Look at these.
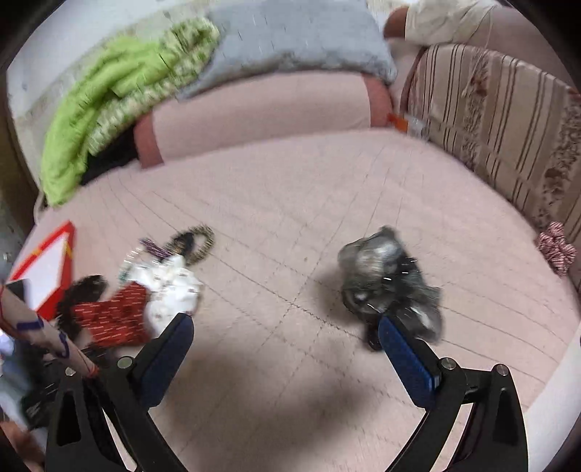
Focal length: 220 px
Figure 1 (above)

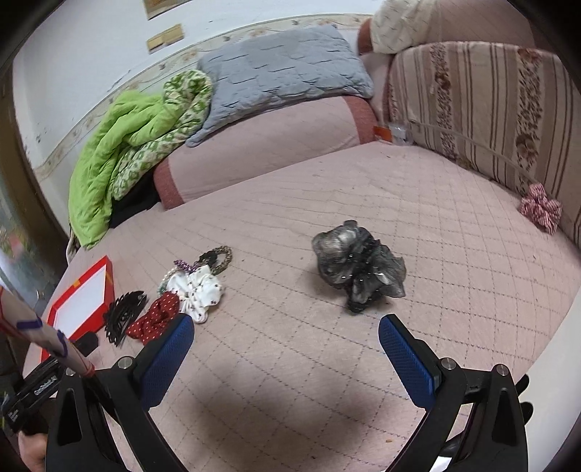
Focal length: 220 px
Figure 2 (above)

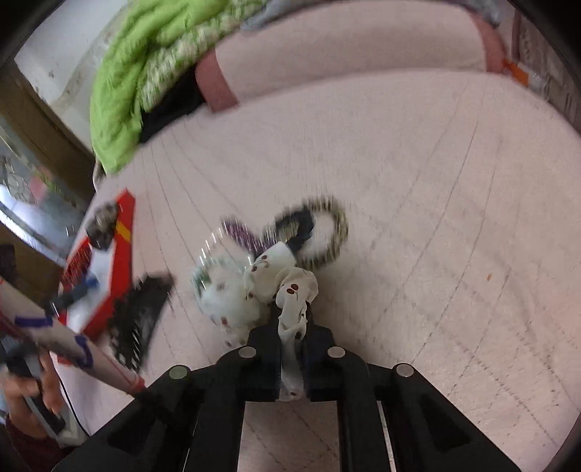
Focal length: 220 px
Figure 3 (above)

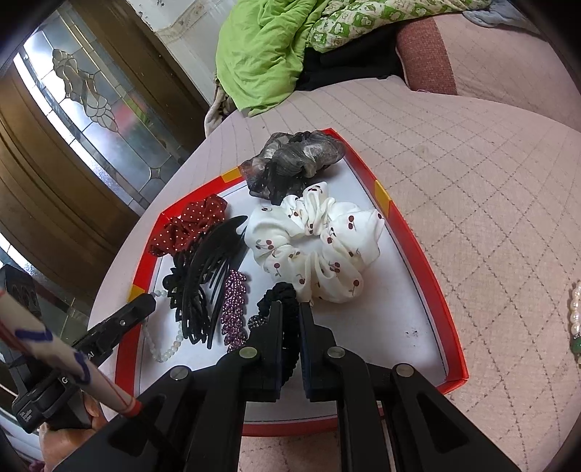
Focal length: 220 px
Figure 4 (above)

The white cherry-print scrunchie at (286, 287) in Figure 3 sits 11.3 cm from the camera.
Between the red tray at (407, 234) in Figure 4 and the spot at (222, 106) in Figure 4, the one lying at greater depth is the spot at (222, 106) in Figure 4.
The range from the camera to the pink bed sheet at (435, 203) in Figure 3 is 14.7 cm.
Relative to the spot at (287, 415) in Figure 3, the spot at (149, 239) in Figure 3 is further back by 15.5 cm.
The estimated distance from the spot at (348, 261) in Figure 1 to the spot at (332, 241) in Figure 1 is 10.4 cm.
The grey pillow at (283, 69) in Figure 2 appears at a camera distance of 55.7 cm.
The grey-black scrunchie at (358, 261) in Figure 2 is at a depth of 21.1 cm.
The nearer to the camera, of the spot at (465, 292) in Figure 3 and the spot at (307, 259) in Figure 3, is the spot at (465, 292) in Figure 3.
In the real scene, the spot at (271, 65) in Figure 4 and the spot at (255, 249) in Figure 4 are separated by 46.7 cm, point to point.
